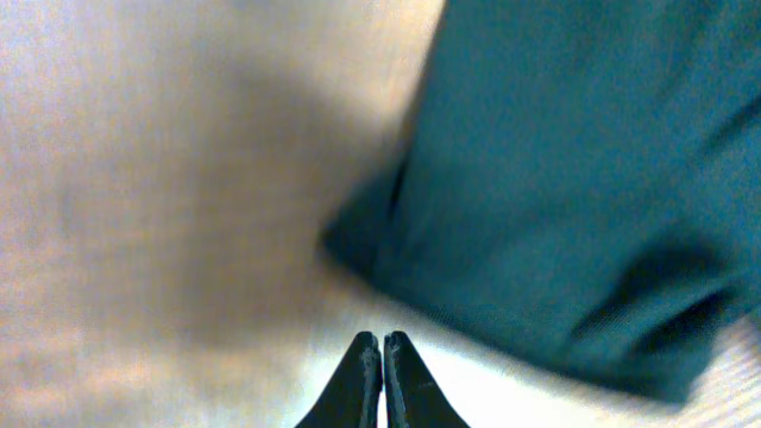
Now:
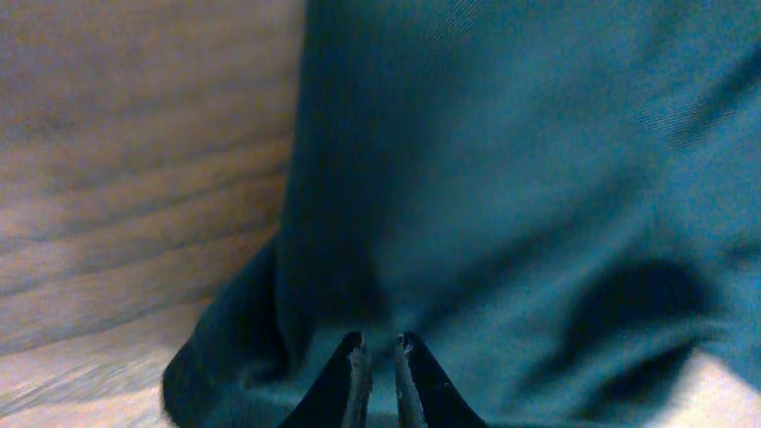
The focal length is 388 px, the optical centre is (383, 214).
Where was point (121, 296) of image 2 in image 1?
[276, 275]
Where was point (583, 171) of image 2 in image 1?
[600, 220]
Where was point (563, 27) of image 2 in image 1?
[573, 123]
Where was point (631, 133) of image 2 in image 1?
[634, 195]
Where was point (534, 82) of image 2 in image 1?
[556, 156]
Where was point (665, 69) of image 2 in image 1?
[652, 152]
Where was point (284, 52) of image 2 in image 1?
[395, 131]
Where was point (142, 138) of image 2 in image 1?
[307, 175]
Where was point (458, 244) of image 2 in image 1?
[507, 266]
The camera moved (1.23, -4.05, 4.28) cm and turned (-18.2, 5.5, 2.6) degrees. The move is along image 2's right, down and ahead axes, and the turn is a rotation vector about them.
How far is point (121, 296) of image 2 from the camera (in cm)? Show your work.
Match in image 1: (276, 275)
Lens distortion: small
Corrected for the turn = (276, 275) rotated by (18.2, -5.5, -2.6) degrees = (235, 156)
Disparity in y = 156 − 296 = -140 px
Pixels from centre = 156 − 214 = -58 px
Depth = (focal length × move down − pixels from centre × move ahead) ÷ disparity = (388 × (-4.05) − (-58) × 4.28) ÷ (-140) = (-1571.4 − (-248.24)) ÷ (-140) = -1323.16 ÷ (-140) = 9.5 cm
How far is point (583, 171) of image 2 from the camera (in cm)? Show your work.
Match in image 1: (600, 220)
Lens distortion: small
Corrected for the turn = (600, 220) rotated by (18.2, -5.5, -2.6) degrees = (560, 87)
Disparity in y = 87 − 171 = -84 px
Pixels from centre = 87 − 214 = -127 px
Depth = (focal length × move down − pixels from centre × move ahead) ÷ disparity = (388 × (-4.05) − (-127) × 4.28) ÷ (-84) = (-1571.4 − (-543.56)) ÷ (-84) = -1027.84 ÷ (-84) = 12.2 cm
